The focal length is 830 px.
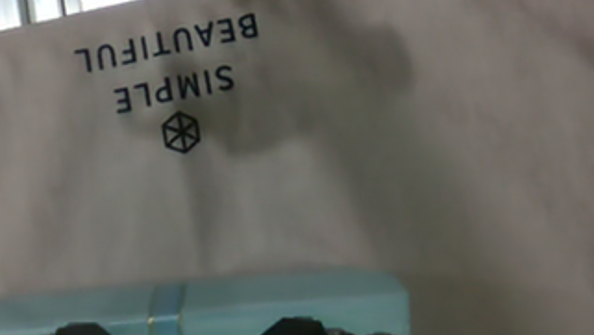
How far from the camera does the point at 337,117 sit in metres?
0.375

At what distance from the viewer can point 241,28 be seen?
1.223ft

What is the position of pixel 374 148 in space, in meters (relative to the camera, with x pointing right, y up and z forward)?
(0.034, 0.008, 0.376)

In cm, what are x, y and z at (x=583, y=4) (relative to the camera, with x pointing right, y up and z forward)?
(12.8, 7.4, 39.0)

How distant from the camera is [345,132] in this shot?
1.231ft

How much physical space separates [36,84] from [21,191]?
4.8 centimetres

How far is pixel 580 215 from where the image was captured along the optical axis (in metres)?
0.384

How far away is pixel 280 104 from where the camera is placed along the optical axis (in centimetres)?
37.3

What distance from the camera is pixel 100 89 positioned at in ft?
1.194

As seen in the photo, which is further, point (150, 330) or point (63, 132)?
point (63, 132)

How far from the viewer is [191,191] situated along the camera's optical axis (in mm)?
366

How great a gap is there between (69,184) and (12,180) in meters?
0.025

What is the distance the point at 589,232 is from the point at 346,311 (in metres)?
0.168

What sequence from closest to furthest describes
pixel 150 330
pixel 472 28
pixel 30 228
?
pixel 150 330 → pixel 30 228 → pixel 472 28

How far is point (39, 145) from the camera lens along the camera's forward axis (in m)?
0.360

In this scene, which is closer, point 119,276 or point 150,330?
point 150,330

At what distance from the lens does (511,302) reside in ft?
1.242

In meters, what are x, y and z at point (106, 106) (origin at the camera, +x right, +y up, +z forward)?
(-0.084, 0.027, 0.364)

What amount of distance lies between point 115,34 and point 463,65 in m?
0.157

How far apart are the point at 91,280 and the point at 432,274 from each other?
14.7cm

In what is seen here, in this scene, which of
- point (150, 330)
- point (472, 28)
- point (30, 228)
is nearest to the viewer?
point (150, 330)

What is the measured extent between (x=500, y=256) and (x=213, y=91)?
143 millimetres
